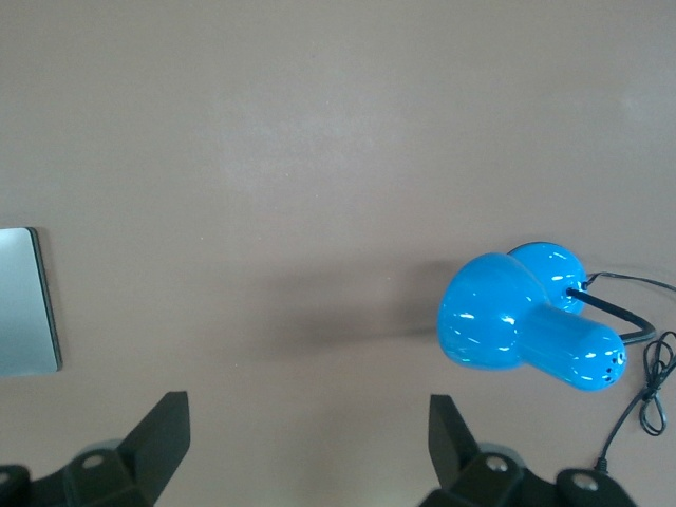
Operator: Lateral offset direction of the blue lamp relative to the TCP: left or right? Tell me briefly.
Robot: The side of the gripper that the blue lamp is on is the right.
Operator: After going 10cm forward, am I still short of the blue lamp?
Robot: Yes.
